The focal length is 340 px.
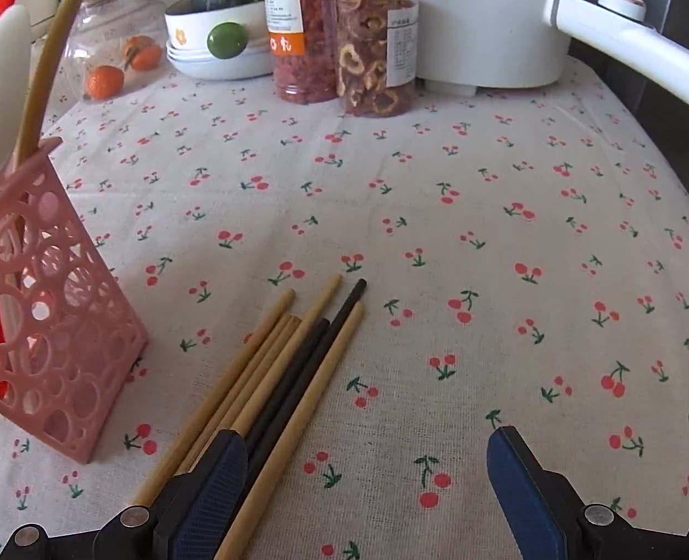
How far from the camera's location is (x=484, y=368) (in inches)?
5.93

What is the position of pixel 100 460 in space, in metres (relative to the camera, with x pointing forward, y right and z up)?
(0.130, -0.099, -0.069)

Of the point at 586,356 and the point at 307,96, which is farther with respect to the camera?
the point at 307,96

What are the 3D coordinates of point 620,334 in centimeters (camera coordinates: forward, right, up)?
(15.5, 12.6, -2.2)

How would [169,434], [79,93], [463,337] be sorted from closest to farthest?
[169,434] < [463,337] < [79,93]

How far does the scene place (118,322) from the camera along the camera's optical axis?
5.79 inches

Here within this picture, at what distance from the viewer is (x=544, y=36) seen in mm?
248

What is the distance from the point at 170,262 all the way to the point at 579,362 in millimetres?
199

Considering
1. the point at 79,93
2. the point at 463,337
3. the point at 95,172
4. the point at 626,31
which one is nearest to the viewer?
the point at 463,337

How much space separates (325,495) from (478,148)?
0.739ft

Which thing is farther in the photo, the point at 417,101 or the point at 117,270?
the point at 417,101

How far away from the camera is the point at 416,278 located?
0.182 meters

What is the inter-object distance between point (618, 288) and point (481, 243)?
3.01 inches

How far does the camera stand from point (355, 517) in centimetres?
11.6

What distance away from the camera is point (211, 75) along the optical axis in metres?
0.324

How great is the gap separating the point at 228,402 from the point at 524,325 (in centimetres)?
12.5

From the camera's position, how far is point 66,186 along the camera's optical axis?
10.00 inches

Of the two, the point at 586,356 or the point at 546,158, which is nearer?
the point at 586,356

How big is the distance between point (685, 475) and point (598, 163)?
0.217 meters

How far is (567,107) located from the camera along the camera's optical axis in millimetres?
296

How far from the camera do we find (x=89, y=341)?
0.131 m

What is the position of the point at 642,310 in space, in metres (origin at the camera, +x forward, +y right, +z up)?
(0.163, 0.147, -0.012)

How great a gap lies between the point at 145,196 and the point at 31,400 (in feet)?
0.531
